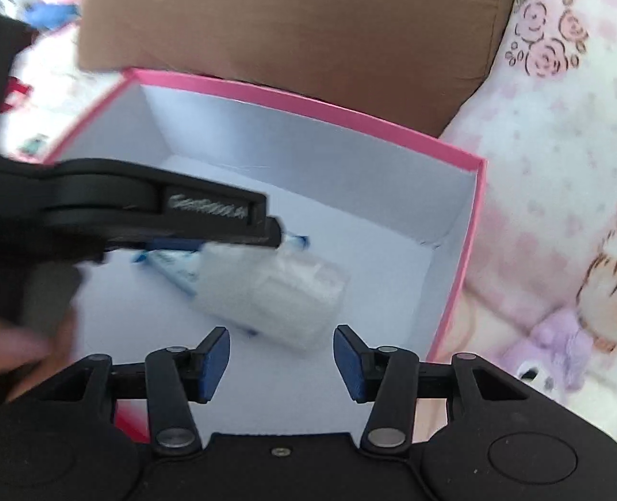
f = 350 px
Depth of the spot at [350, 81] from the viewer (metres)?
0.281 metres.
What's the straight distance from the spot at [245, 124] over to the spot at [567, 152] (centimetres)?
22.8 centimetres.
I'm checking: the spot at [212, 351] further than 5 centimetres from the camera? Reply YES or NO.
YES.
